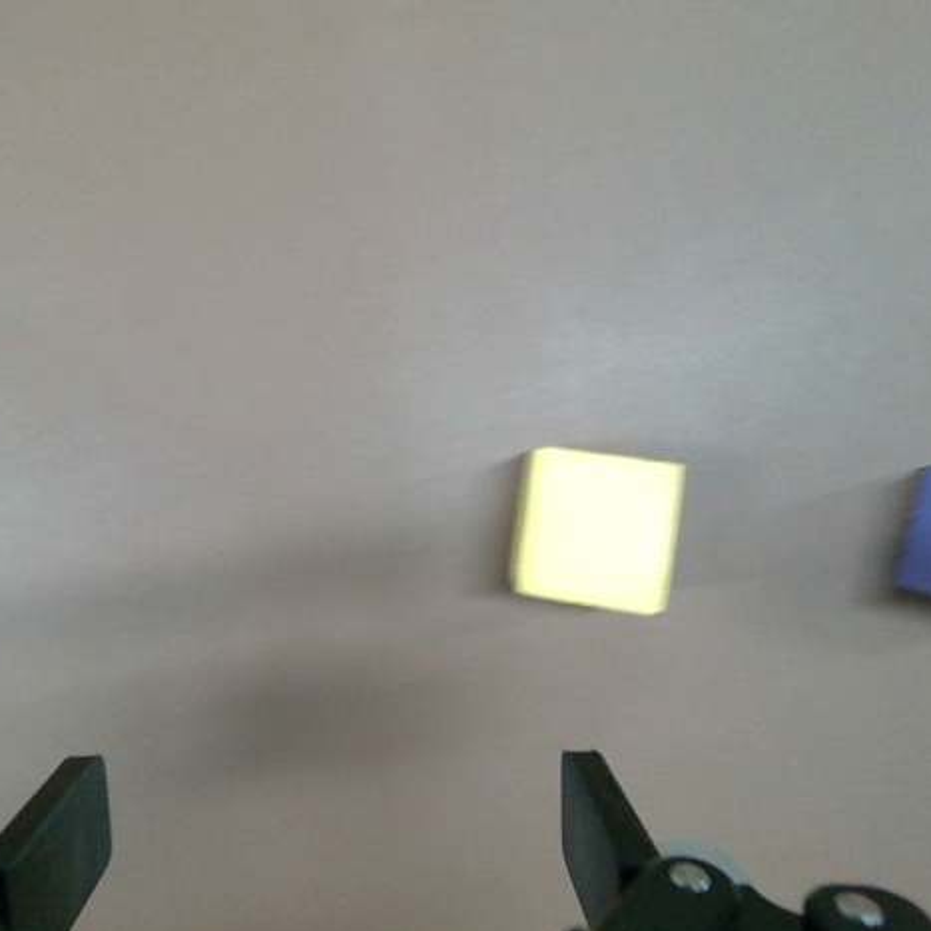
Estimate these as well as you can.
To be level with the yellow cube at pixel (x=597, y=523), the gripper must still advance 0.156 m.
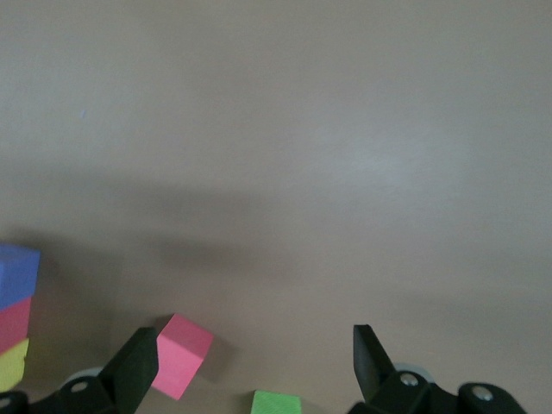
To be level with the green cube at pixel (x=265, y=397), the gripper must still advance 0.248 m.
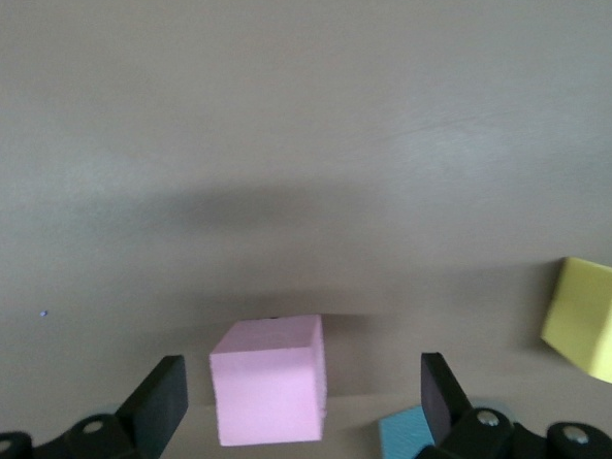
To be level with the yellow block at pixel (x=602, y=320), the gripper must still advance 0.067 m.
